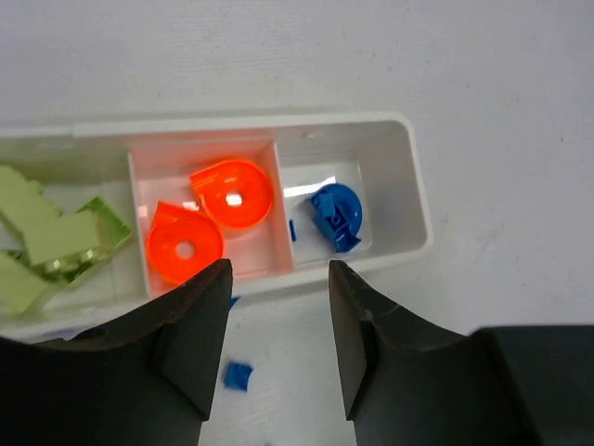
How far does the surface at (558,34) lie from the point of view of this shot (m)? Number only.
0.392
Can you tell if the surface at (329,246) is closer to the camera than the surface at (116,297)? (Y/N)
N
What depth does the camera see the surface at (219,389) at (m)? Number only.
0.245
I'm trying to figure out if the surface at (389,329) or the surface at (255,93) is closer to the camera. Which?
surface at (389,329)
what is distance of the surface at (548,183) to the camera
I need it in m. Number only.
0.361
